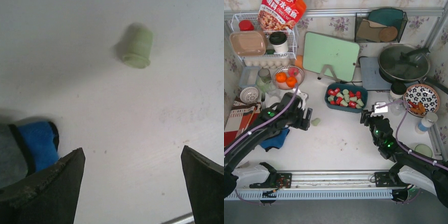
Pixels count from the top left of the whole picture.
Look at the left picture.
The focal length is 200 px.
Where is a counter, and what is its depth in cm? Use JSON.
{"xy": [200, 89], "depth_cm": 28.1}
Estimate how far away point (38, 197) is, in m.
0.075
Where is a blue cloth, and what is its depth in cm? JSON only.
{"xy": [38, 143], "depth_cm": 26.2}
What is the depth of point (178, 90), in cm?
28.0
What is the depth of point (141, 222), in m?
0.328
